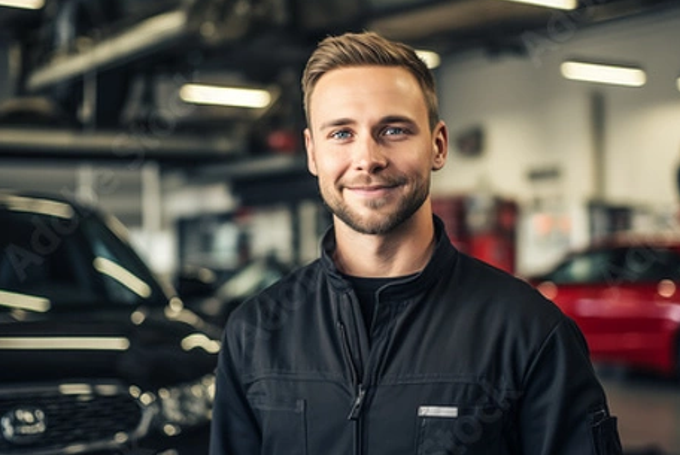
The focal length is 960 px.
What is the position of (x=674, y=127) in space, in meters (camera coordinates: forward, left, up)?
(14.96, -5.22, 1.56)

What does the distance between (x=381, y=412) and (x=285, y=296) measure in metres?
0.31

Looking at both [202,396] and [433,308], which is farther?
[202,396]

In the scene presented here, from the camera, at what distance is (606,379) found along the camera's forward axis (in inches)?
359

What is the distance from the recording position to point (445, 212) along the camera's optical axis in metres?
16.0

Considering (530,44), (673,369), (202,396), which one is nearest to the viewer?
(202,396)

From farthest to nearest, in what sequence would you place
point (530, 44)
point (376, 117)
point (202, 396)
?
point (530, 44) → point (202, 396) → point (376, 117)

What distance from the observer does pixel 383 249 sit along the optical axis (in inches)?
63.9

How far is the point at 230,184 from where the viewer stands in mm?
13104

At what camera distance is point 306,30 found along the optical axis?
723cm

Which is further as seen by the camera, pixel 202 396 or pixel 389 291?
pixel 202 396

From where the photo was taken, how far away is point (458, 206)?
16.0 metres

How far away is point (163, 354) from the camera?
300cm

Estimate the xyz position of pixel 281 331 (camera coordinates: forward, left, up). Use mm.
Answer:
(1664, 102, -181)

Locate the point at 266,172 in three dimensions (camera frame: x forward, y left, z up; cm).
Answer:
(1056, 80, 60)

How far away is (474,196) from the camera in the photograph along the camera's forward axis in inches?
641

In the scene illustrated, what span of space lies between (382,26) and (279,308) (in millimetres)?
8225

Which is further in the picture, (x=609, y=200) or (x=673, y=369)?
(x=609, y=200)

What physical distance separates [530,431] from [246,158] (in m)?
8.99

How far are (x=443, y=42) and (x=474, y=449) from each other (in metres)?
9.26

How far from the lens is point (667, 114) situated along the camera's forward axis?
1507 cm

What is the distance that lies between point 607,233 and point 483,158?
3839mm

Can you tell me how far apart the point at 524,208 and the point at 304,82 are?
629 inches
